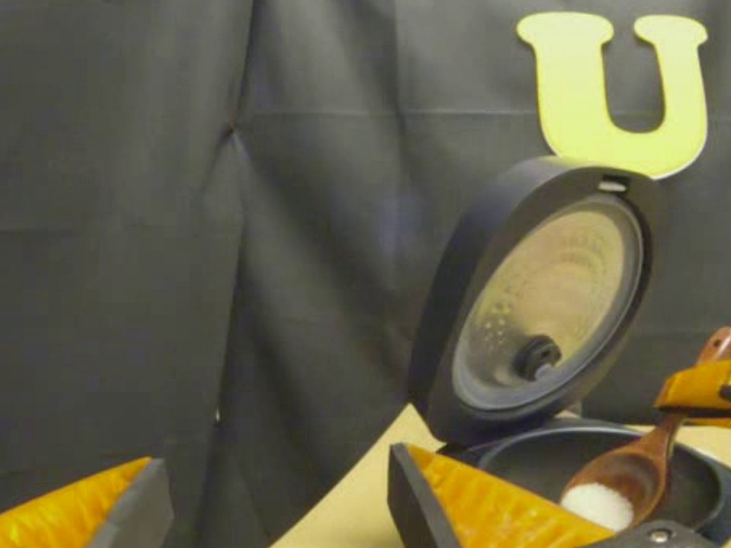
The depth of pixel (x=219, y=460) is 98.0 cm.
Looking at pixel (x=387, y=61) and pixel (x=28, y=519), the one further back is pixel (x=387, y=61).
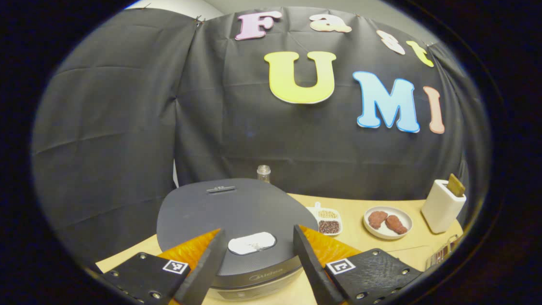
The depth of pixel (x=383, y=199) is 60.4 cm.
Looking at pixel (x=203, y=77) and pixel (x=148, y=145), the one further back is pixel (x=203, y=77).
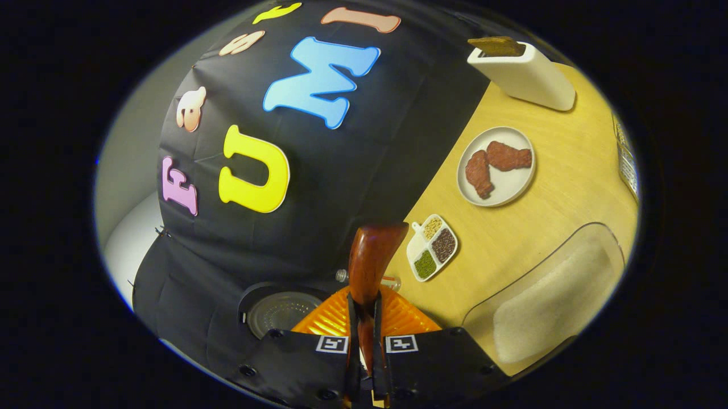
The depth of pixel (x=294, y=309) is 30.5 cm.
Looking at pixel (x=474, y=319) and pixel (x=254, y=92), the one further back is pixel (x=254, y=92).
